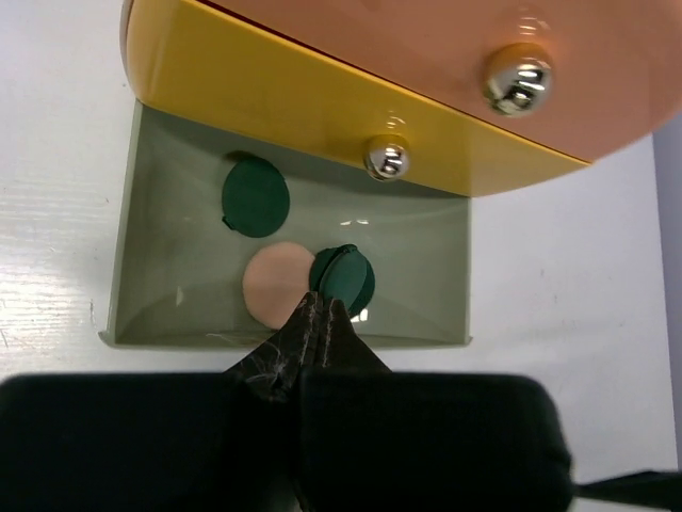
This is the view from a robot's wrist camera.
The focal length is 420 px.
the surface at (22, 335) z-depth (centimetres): 23.3
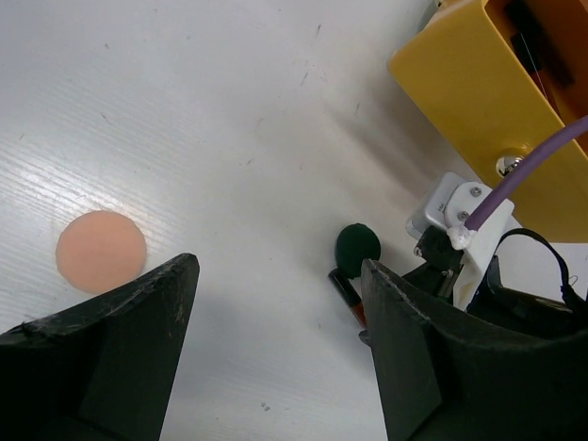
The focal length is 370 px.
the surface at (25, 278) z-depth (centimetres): 24.8
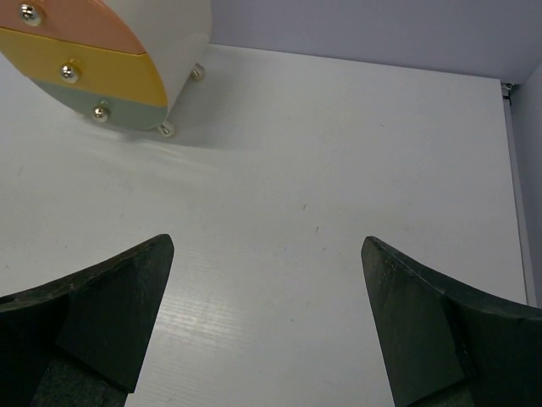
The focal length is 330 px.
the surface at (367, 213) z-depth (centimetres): 45.9
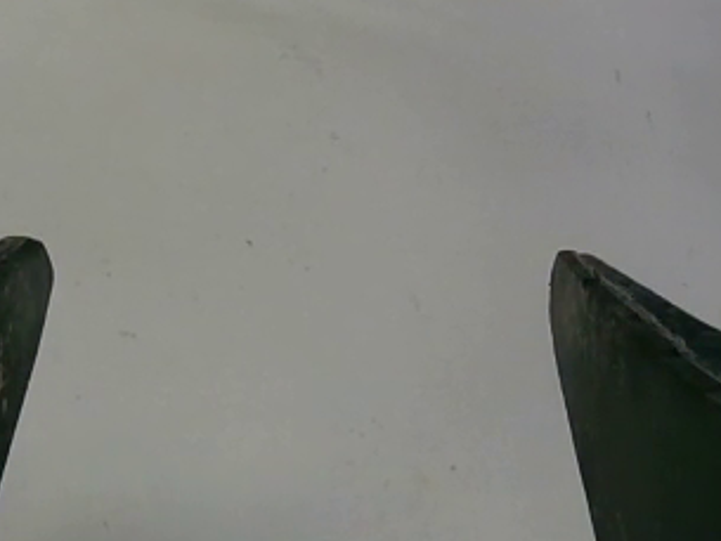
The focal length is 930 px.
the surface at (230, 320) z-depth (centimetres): 43.7
